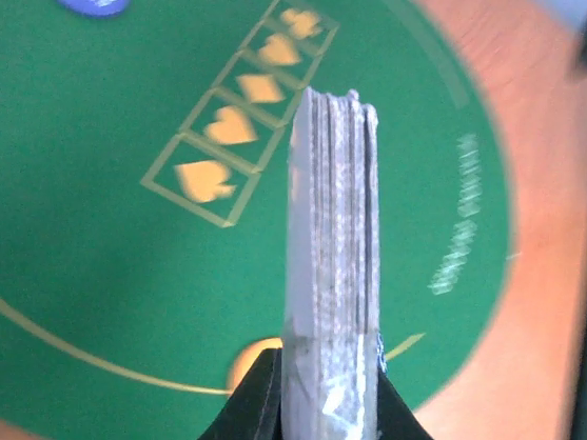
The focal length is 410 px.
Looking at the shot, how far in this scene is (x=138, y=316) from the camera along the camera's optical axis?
0.693 ft

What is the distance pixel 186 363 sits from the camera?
21.0 cm

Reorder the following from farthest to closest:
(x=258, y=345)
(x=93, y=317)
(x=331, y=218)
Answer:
(x=258, y=345) → (x=93, y=317) → (x=331, y=218)

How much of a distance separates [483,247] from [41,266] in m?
0.299

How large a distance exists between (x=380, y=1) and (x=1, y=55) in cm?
32.9

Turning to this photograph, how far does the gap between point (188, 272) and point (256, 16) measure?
0.220m

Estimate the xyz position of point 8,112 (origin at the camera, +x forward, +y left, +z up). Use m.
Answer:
(0.229, 0.156, 0.059)

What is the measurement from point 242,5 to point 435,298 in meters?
0.271

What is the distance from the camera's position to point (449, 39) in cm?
43.0

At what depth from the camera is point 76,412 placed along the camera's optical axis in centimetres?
18.6

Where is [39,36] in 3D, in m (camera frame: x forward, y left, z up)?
(0.254, 0.154, 0.112)

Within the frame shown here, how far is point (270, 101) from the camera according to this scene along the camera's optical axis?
302mm

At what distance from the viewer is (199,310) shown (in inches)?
8.81

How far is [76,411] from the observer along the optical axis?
0.610ft

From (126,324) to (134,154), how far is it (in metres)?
0.100

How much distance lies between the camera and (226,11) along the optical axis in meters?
0.322

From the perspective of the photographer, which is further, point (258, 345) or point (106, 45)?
point (106, 45)

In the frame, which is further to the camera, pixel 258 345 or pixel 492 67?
pixel 492 67

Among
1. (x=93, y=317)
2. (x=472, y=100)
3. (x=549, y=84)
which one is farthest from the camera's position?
(x=549, y=84)

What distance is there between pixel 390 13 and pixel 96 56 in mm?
282

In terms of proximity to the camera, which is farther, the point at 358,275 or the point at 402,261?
the point at 402,261

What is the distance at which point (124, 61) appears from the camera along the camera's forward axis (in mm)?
270

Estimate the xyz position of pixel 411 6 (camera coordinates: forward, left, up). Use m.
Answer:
(0.426, -0.123, 0.223)
